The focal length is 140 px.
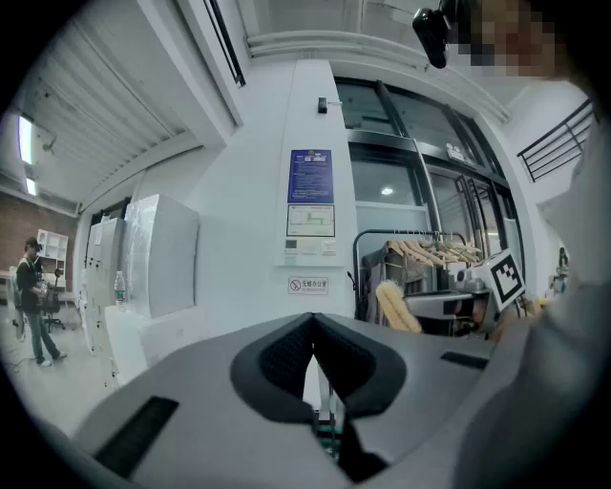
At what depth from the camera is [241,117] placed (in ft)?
3.421

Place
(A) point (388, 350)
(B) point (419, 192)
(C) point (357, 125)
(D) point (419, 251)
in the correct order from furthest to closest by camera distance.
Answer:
(C) point (357, 125) > (B) point (419, 192) > (D) point (419, 251) > (A) point (388, 350)

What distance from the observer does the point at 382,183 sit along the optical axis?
4.642ft

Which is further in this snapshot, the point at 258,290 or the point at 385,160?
the point at 385,160

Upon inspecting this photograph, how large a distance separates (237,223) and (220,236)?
15.5cm

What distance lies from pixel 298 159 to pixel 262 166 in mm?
288

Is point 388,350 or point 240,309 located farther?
point 240,309

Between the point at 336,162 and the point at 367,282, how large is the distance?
0.900 m

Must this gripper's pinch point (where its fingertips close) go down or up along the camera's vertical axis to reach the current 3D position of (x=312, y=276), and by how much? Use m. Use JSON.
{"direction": "down", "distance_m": 0.149}

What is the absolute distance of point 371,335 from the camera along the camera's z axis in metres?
0.066

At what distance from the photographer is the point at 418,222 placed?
49.82 inches

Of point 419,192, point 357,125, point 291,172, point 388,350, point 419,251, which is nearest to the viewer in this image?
point 388,350

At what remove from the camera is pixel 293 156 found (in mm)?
987

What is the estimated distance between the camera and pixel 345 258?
33.38 inches

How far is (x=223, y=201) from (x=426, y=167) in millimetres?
2081

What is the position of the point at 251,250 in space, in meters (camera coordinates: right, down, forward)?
(-0.361, 0.045, 0.905)

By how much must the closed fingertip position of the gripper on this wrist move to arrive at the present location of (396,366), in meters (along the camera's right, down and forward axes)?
(0.027, -0.006, -0.070)

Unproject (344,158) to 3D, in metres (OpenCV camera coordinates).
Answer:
(0.282, -0.649, 0.977)

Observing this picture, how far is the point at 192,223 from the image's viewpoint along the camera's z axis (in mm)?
856

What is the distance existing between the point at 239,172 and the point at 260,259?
28.21 inches

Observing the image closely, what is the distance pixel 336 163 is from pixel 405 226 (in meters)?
0.911

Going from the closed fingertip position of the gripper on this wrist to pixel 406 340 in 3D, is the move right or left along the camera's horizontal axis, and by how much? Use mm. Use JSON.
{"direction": "right", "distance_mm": 41}

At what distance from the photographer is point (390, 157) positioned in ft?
4.633

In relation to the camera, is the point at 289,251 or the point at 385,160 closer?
the point at 289,251

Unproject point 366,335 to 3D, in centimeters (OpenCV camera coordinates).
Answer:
(3.2, 5.0, 6.7)

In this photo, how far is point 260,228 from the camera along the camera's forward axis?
0.929 m

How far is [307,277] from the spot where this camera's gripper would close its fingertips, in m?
0.781
